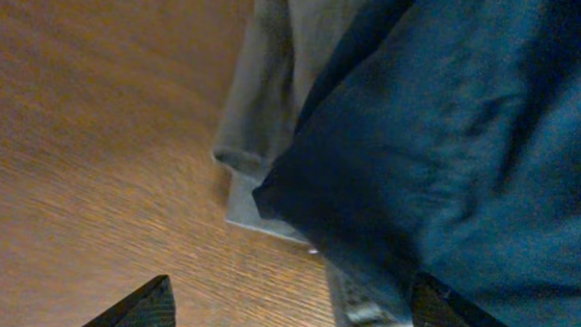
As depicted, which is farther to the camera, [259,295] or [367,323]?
[259,295]

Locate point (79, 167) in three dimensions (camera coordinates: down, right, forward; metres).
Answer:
(0.002, -0.094, 0.150)

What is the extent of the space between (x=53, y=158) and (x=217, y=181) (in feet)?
0.24

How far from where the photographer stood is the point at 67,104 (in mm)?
152

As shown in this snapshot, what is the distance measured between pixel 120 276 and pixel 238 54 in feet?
0.37

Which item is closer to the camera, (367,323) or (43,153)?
(367,323)

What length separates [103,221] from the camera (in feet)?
0.49

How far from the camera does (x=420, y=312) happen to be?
3.50 inches

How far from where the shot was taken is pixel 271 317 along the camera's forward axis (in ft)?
0.49

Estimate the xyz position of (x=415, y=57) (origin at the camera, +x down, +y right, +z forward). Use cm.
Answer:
(-3.5, 4.1, 11.1)

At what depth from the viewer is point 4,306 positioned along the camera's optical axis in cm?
14.0

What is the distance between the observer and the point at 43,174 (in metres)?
0.15

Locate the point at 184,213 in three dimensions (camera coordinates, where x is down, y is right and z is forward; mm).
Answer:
(22, -48, 151)

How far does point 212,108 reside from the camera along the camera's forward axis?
0.16 m

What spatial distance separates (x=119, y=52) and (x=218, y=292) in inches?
4.66

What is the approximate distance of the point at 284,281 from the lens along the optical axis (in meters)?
0.15

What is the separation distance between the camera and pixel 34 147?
149mm

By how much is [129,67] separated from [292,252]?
0.11m

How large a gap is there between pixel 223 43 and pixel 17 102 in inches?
3.75

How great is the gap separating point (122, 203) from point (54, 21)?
9.0cm

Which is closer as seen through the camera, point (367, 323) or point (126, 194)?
point (367, 323)
